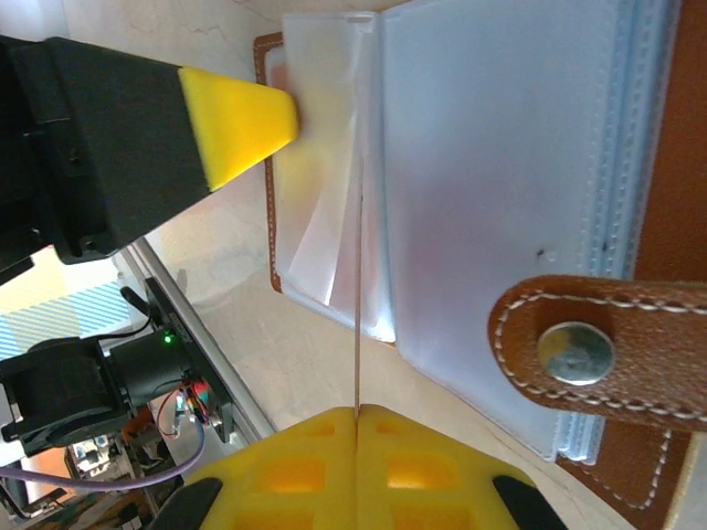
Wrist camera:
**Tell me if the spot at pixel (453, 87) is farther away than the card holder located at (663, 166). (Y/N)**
Y.

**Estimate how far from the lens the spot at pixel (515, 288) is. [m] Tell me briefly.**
It's 0.062 m away.

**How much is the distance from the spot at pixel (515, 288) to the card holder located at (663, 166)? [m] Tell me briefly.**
0.030 m

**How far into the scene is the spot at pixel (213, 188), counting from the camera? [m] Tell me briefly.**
About 0.135 m.

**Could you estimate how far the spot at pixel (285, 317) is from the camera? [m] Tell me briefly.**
The camera is 0.229 m from the spot at pixel (285, 317).

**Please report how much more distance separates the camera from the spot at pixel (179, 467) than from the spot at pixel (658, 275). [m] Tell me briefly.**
The gap is 0.329 m.

